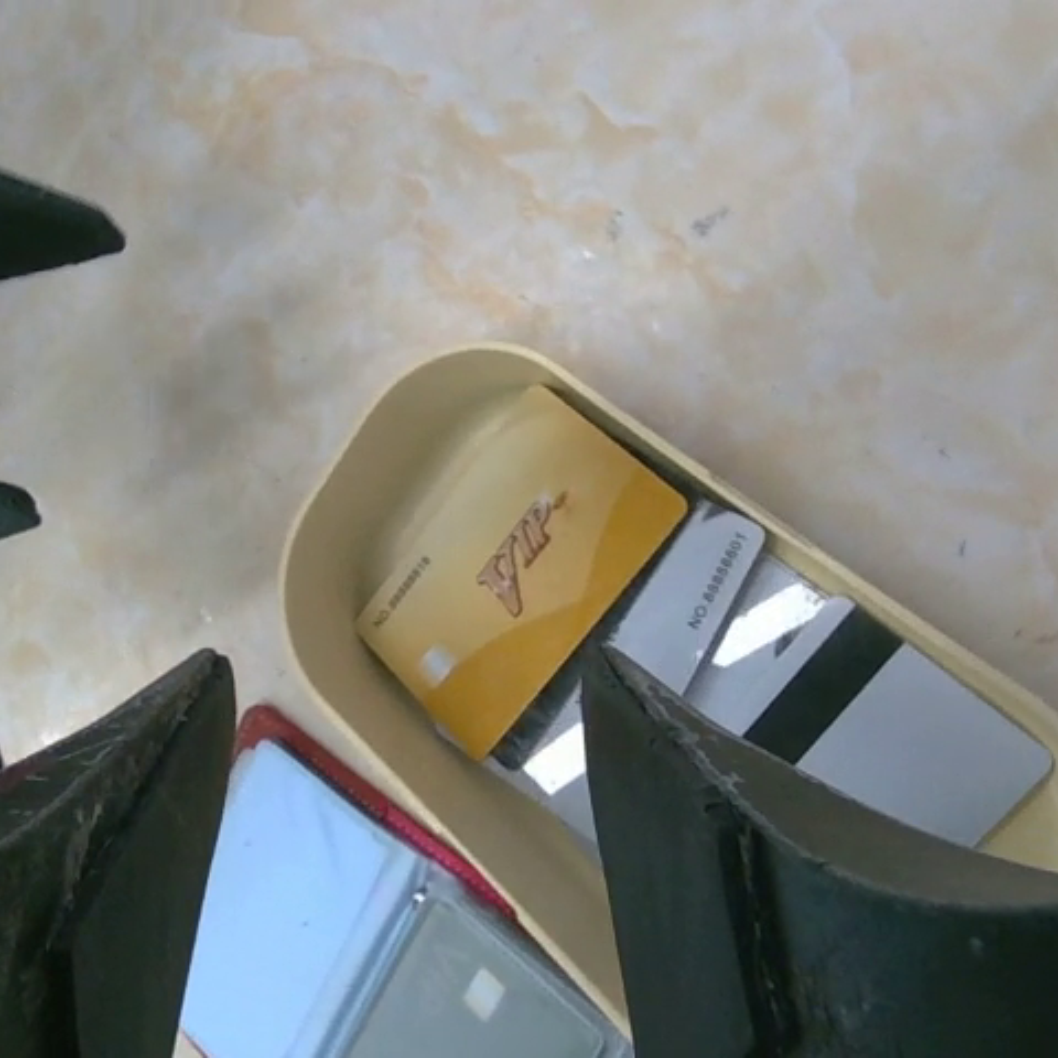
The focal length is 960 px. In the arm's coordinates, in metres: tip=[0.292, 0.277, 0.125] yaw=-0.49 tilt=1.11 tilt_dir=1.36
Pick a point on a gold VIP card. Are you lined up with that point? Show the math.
Gold VIP card: at (545, 530)
Spot straight below the gripper: (616, 679)
Error right in the picture ≈ -0.013 m
Error up in the picture ≈ 0.037 m
Picture right, in the arm's axes = (cos(yaw), sin(yaw)) = (cos(-0.49), sin(-0.49)) = (0.882, -0.471)
Picture up, in the arm's axes = (-sin(yaw), cos(yaw)) = (0.471, 0.882)
Move = error right × picture right + error up × picture up = -0.013 × (0.882, -0.471) + 0.037 × (0.471, 0.882) = (0.006, 0.039) m
Goal = tip + move = (0.292, 0.277) + (0.006, 0.039) = (0.298, 0.316) m
Distance to move = √(0.006² + 0.039²) = 0.039 m
Lined up (within 0.02 m)? 0.039 ≥ 0.02, so no
